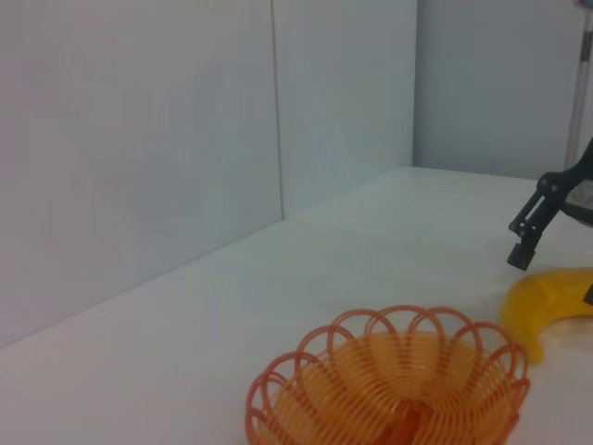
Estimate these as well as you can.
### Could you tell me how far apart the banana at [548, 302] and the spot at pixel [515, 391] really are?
6.0 in

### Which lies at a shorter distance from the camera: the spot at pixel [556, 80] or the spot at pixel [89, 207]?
The spot at pixel [89, 207]

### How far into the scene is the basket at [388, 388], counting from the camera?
13.7 in

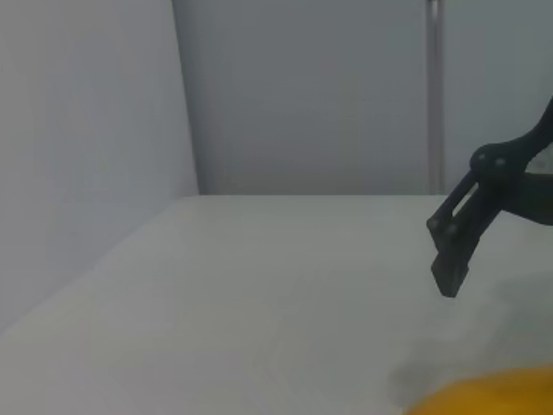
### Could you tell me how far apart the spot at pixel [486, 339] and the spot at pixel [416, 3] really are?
14.4 in

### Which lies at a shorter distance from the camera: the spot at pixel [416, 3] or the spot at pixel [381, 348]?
The spot at pixel [381, 348]

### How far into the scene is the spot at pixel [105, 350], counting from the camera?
23.8 in

